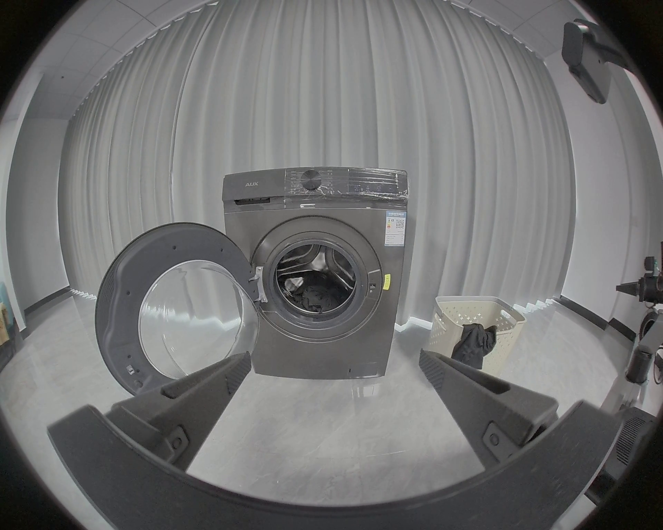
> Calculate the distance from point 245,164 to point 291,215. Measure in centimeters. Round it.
69 centimetres.
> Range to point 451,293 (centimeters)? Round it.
104 centimetres.
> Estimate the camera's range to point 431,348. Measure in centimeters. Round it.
72 centimetres.
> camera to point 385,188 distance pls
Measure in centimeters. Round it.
51 centimetres.
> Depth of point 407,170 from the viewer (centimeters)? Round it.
88 centimetres.
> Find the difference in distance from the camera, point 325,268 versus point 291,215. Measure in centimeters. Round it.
36 centimetres.
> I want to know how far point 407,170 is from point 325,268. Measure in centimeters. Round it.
71 centimetres.
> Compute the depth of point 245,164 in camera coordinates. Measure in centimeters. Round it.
91 centimetres.
